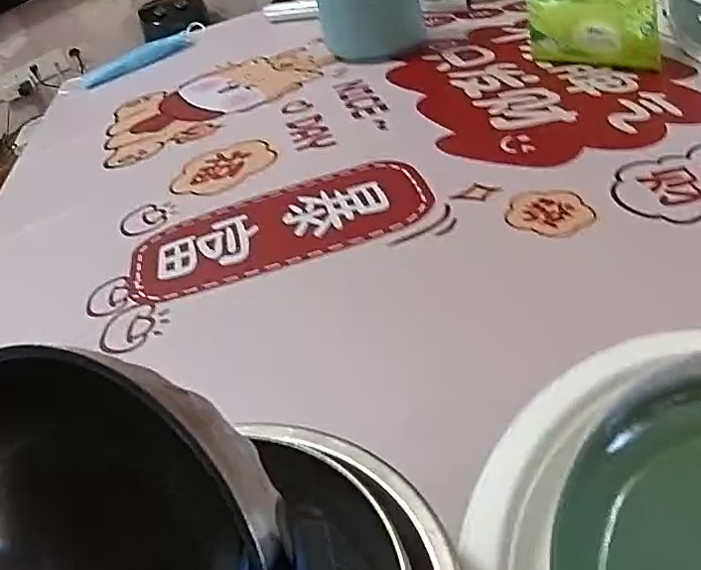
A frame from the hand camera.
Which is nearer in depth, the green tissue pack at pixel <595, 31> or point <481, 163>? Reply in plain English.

Looks like point <481, 163>.

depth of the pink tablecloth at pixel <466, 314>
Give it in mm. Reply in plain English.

Looks like 309mm.

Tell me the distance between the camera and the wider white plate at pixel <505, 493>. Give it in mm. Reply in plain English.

Maybe 207mm.

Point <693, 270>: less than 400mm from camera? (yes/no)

yes

